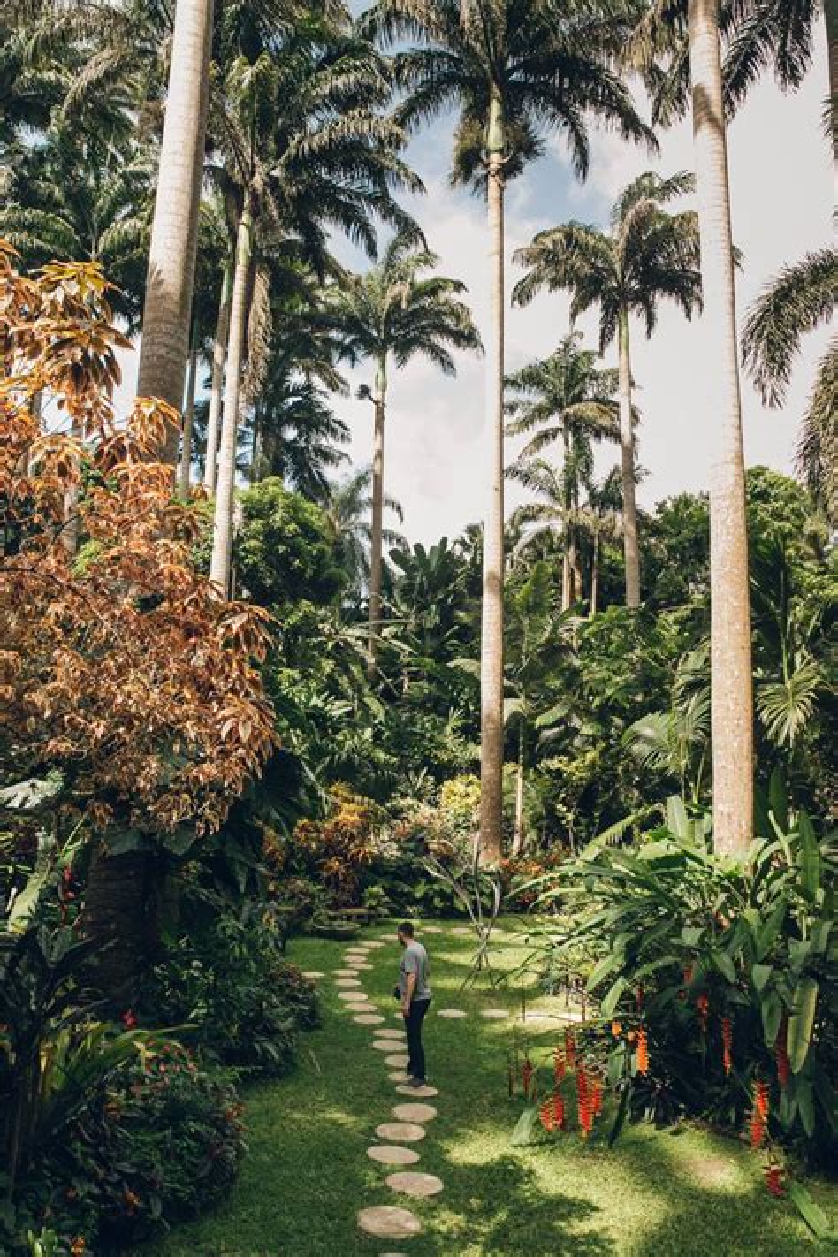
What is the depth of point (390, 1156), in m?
5.617
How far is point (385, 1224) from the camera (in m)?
4.730
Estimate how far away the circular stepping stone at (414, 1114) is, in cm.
635.5
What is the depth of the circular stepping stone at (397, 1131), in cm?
600.8
